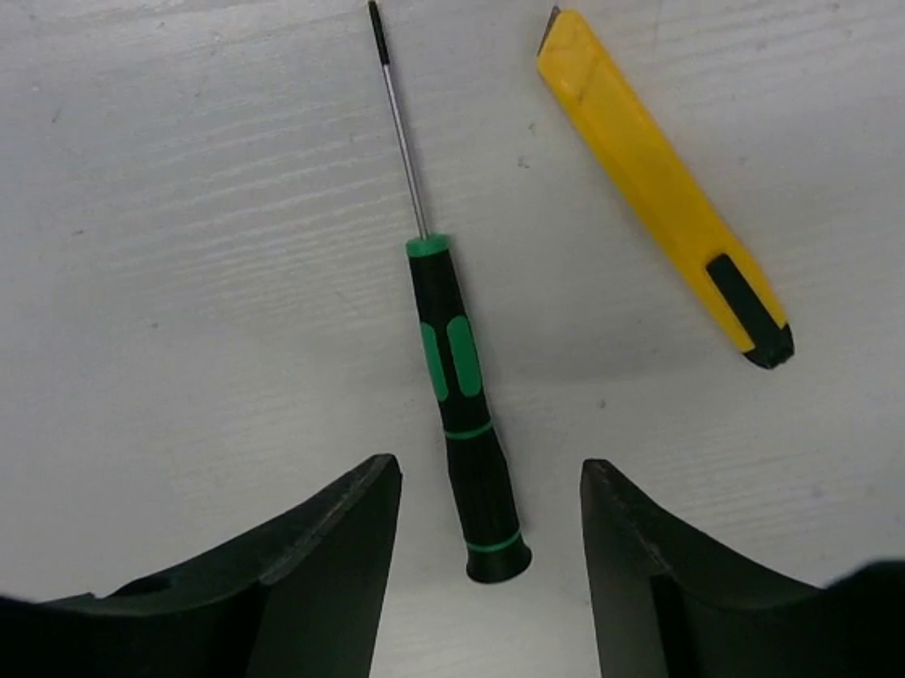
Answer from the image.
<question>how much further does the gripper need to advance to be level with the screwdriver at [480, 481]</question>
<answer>roughly 0.9 centimeters</answer>
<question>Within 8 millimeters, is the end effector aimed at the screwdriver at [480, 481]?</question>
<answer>nope</answer>
